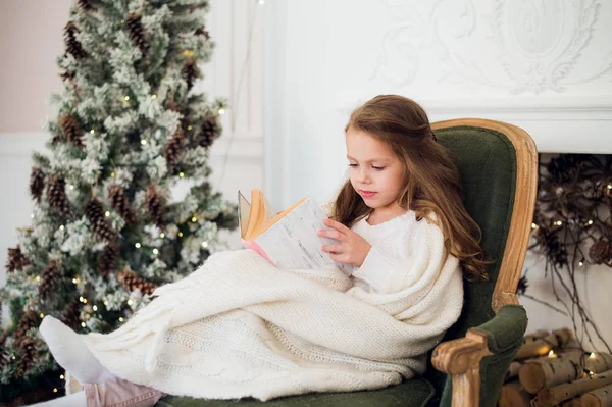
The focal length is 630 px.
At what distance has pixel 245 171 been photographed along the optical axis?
124 inches

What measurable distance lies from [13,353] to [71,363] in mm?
957

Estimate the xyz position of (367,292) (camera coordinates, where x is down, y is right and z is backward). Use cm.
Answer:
(22, 15, -156)

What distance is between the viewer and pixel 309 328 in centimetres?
140

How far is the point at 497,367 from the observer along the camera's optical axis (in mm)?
1160

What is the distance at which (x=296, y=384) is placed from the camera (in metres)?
1.28

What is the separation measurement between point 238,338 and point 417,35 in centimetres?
135

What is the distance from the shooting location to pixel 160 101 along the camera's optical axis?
2.17 metres

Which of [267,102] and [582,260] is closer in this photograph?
[582,260]

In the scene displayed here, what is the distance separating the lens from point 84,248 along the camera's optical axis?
2164 millimetres

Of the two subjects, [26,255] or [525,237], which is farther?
[26,255]

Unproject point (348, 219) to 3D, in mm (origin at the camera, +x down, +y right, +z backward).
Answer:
(46, 120, -1796)

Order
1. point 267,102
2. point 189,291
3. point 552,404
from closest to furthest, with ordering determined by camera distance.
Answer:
point 189,291 < point 552,404 < point 267,102

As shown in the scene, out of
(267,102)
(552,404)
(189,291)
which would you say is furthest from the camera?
(267,102)

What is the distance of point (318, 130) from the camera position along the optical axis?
267 cm

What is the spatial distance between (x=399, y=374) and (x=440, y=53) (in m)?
1.20

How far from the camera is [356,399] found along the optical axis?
1.28m

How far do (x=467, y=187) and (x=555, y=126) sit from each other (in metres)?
0.52

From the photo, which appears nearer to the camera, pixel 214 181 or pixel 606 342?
pixel 606 342

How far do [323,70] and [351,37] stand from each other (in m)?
0.20

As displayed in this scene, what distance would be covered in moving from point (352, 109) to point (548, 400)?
1.23 m

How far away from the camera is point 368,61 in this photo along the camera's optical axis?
7.89 feet

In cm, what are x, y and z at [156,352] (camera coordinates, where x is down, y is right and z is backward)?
(31, -32, -134)
